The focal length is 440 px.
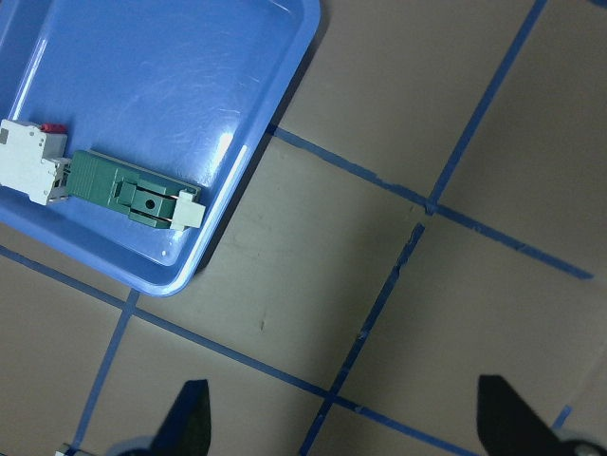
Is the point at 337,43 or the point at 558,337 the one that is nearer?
the point at 337,43

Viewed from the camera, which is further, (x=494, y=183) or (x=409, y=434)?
(x=409, y=434)

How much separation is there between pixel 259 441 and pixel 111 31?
1.515ft

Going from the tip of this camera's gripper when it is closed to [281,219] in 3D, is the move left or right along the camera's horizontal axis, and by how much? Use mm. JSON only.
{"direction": "left", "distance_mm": 39}

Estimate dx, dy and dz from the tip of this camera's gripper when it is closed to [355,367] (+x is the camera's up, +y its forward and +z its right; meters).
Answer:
(-0.095, 0.323, 0.040)

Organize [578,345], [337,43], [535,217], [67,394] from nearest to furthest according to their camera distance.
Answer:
1. [337,43]
2. [535,217]
3. [578,345]
4. [67,394]

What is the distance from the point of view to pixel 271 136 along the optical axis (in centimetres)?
43.3

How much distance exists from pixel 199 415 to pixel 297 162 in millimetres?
329

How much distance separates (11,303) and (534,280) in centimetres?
56.2

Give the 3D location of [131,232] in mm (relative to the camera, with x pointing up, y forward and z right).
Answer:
(-5, 456, -183)

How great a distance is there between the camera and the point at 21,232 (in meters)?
0.433

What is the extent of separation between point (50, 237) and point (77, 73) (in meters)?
0.164

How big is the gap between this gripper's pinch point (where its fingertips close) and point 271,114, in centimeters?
29.4

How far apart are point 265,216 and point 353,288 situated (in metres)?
0.120

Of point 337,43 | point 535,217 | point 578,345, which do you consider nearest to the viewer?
point 337,43

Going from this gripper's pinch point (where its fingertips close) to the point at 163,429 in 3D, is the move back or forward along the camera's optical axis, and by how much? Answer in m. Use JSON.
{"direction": "back", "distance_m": 0.045}

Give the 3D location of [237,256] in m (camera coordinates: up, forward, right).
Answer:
(-0.030, 0.460, -0.074)

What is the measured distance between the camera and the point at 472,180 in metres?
0.435

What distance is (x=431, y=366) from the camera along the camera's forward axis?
0.481m

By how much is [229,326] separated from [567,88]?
41.2 cm

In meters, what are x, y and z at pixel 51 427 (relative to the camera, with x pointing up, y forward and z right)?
(-0.235, 0.512, -0.300)

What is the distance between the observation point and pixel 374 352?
0.479 metres

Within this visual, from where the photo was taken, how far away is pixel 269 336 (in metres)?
0.479

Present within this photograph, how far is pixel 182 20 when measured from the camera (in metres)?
0.412

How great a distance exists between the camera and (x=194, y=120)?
431 mm

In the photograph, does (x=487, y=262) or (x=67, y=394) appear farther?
(x=67, y=394)

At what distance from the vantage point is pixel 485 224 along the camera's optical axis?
0.444 metres
